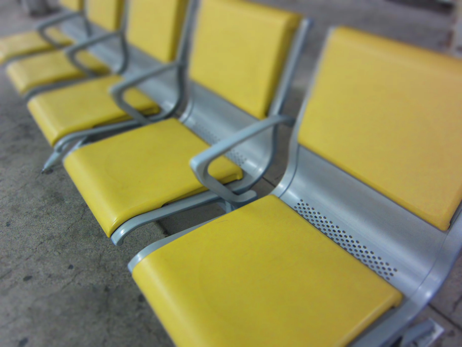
<question>At what distance from the camera does the yellow seat cushion at [140, 171] appear?</question>
<answer>121.3 cm</answer>
<question>At what distance from the camera does the perforated metal panel at [359, 229] appear?</question>
<answer>105.7 cm</answer>
<question>At what distance from the camera does the curved metal armrest at [221, 149] appear?</question>
<answer>107.2 cm</answer>
